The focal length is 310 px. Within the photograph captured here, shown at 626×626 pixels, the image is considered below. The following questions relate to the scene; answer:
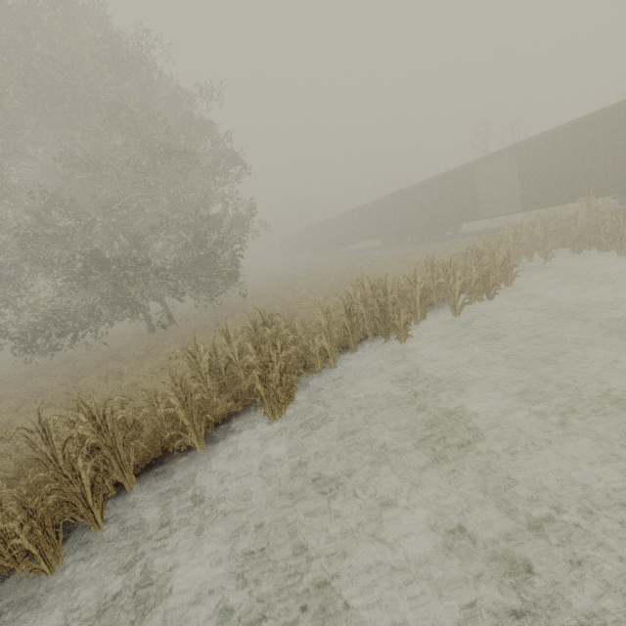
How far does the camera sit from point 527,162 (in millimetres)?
17062

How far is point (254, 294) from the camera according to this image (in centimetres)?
2495

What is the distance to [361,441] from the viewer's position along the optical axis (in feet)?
19.1

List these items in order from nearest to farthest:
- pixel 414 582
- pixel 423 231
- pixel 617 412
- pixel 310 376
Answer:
pixel 414 582, pixel 617 412, pixel 310 376, pixel 423 231

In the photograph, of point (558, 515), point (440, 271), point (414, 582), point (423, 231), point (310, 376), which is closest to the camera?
point (414, 582)

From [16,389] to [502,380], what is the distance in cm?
1966

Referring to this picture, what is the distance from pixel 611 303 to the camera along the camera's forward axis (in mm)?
8719

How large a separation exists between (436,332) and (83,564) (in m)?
9.26

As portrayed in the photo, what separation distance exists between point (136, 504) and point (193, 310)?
72.3 feet

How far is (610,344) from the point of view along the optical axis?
689 cm

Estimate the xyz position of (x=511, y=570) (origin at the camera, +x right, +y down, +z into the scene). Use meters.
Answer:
(2.15, 2.79, 3.39)

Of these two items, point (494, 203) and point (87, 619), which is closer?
point (87, 619)

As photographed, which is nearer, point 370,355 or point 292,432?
point 292,432

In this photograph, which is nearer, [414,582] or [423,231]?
[414,582]

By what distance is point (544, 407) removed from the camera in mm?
5605

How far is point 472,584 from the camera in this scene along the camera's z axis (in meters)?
3.35

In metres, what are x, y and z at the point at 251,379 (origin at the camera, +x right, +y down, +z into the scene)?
(-1.66, 1.79, 8.49)

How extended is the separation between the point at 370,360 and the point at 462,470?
4.23m

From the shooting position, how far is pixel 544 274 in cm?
1236

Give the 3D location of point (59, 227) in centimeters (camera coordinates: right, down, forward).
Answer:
(-1102, -372, 1359)

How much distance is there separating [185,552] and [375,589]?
8.82 ft

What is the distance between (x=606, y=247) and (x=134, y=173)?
68.9 ft

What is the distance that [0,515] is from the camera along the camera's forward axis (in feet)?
14.7
